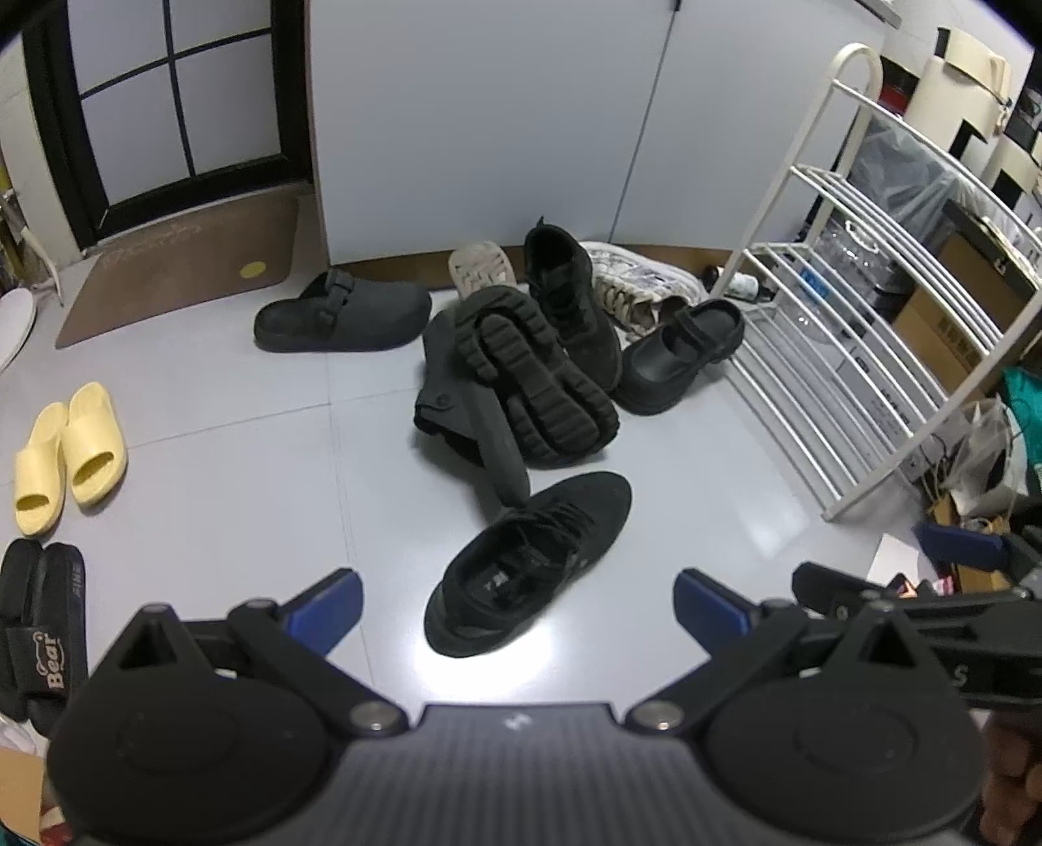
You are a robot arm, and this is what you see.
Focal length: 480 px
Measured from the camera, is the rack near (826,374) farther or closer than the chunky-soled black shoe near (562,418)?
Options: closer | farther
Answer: farther
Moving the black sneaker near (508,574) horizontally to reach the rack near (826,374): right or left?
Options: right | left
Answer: right
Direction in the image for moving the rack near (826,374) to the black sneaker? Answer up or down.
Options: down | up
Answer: down
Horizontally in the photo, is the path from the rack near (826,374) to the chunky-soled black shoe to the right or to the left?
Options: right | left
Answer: left
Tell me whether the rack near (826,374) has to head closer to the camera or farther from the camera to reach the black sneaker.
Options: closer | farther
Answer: closer
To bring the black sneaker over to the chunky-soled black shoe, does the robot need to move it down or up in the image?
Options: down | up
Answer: up
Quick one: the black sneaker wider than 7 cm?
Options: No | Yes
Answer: Yes
